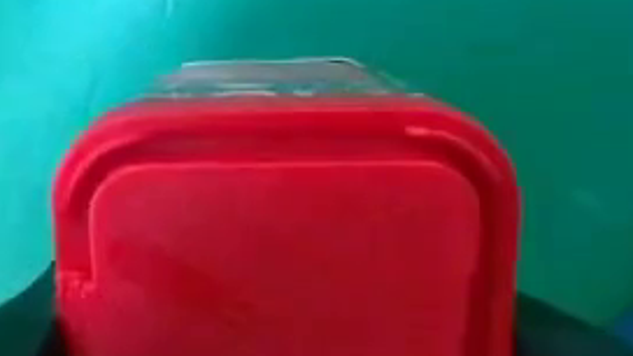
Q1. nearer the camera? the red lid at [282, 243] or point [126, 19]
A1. The red lid at [282, 243]

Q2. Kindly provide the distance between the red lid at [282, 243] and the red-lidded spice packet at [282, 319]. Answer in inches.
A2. 0.3 in

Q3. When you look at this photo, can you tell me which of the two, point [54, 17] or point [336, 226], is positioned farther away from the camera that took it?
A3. Point [54, 17]

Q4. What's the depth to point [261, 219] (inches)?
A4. 2.9 in

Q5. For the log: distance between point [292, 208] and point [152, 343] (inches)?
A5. 0.8 in

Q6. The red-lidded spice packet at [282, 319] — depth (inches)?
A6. 3.0 in

